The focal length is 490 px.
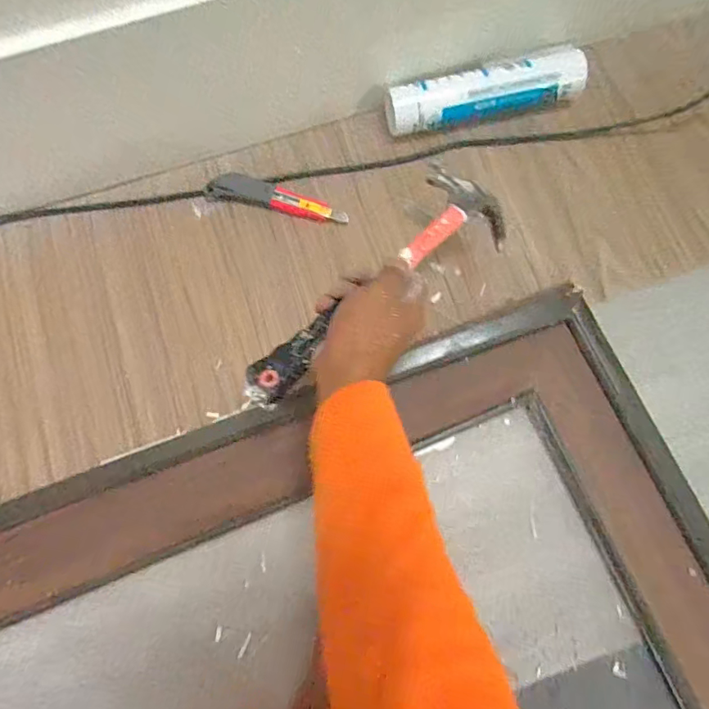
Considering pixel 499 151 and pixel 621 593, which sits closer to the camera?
pixel 621 593

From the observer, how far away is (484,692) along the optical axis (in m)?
0.239

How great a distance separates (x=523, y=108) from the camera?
0.546 m

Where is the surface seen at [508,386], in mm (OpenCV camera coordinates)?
(159, 34, 508)

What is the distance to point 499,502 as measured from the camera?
47.5 centimetres

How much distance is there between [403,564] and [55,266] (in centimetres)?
49.5

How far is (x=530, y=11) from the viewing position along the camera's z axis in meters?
0.586

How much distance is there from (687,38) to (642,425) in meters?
0.481

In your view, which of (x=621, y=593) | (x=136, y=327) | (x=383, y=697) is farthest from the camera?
(x=136, y=327)

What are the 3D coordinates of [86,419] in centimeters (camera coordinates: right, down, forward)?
(-27.2, 6.6, 49.7)

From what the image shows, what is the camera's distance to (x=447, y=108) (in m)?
0.531

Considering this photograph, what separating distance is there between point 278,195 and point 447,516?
37.9cm

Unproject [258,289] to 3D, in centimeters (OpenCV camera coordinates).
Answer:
(-10.3, -6.9, 52.1)

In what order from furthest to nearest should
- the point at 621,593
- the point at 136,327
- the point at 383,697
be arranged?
the point at 136,327 → the point at 621,593 → the point at 383,697

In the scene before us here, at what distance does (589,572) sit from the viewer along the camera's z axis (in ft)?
1.497

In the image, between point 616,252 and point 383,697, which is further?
point 616,252

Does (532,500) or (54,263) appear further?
(54,263)

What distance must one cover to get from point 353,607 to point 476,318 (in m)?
0.332

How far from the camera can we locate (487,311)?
515 millimetres

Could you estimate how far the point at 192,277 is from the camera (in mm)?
526

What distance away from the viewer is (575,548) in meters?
0.461

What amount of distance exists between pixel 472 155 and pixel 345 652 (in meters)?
0.506

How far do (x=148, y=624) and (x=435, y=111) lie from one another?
59.2 centimetres
